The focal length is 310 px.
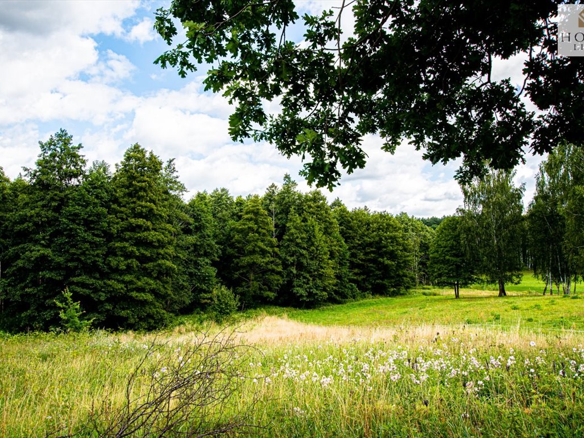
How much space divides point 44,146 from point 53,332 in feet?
54.8

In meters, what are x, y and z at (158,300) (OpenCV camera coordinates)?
(-10.64, 6.51, 24.69)

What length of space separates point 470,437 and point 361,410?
1.16 m

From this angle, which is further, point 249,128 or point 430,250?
point 430,250

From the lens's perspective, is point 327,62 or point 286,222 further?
point 286,222

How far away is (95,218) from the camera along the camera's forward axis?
890 inches

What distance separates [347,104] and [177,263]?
27.1 m

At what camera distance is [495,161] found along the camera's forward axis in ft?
14.1

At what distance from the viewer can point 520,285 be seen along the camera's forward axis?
5018cm

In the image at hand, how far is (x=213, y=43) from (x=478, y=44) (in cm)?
376

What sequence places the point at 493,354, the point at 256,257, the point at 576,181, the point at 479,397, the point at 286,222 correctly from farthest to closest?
the point at 286,222
the point at 256,257
the point at 576,181
the point at 493,354
the point at 479,397

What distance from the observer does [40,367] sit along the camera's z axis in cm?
621

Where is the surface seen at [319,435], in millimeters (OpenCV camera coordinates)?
(291, 2290, 3292)

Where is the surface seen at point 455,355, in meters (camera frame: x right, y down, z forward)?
(3.32, 2.77, 6.34)

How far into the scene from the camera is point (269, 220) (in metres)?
36.3

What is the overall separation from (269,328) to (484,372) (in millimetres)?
15609

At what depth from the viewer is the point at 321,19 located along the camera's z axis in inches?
160

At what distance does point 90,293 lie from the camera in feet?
70.8

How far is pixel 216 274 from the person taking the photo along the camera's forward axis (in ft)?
119

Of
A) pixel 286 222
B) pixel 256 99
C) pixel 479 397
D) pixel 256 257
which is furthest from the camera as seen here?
pixel 286 222

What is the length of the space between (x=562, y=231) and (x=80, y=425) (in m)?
35.1

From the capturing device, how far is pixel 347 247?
1758 inches
